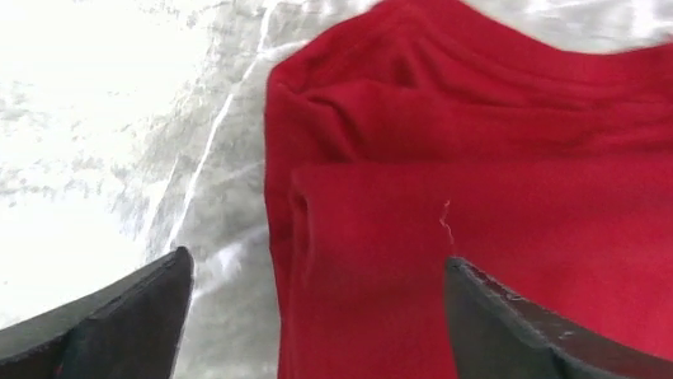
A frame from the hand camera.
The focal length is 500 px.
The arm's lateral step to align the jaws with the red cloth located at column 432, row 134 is 5.0 centimetres right.
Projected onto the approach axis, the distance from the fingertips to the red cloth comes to 9.6 centimetres.
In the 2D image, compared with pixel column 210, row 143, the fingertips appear lower.
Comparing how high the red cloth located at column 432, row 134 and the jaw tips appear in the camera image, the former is higher.
